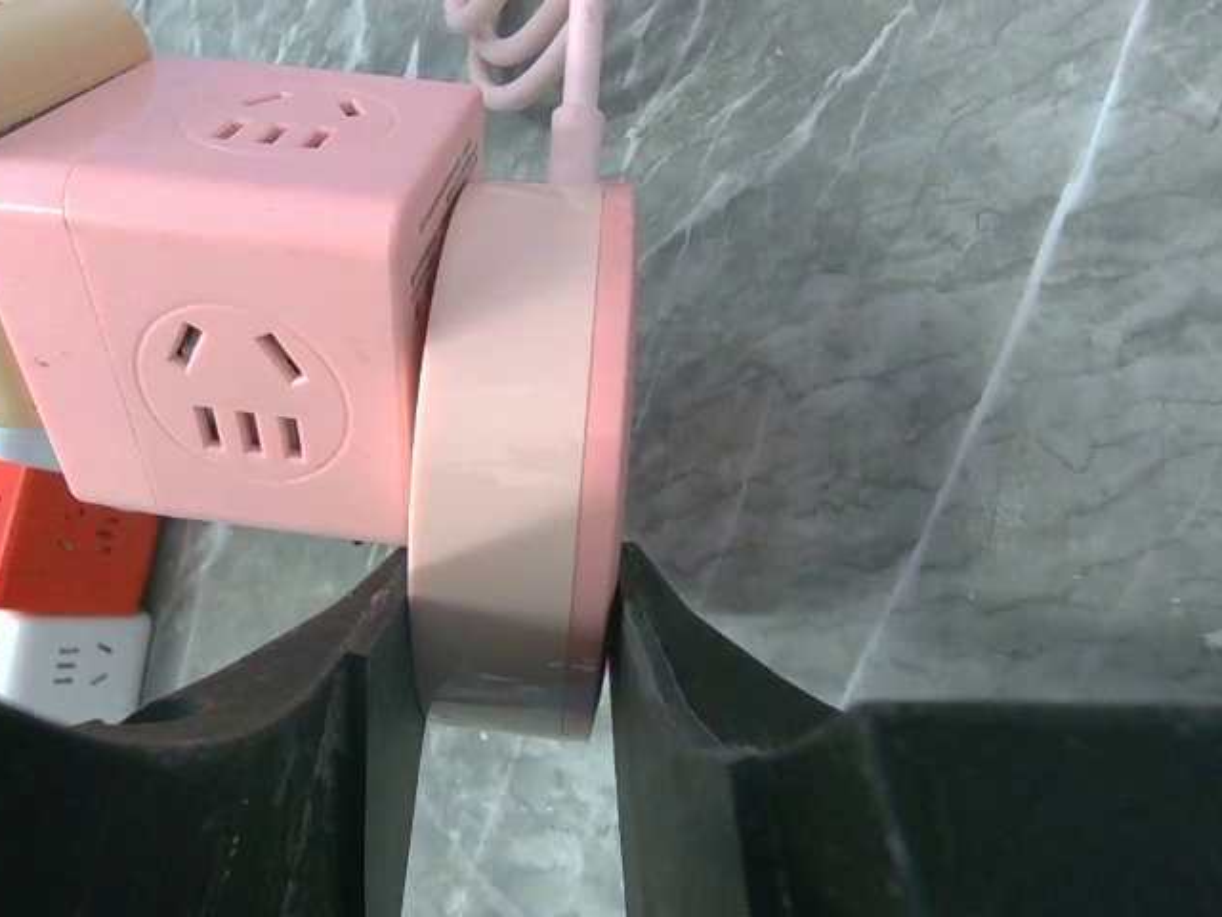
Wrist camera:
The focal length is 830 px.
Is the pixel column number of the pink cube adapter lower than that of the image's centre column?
yes
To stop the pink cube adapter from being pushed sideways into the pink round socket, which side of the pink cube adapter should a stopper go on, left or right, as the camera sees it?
right
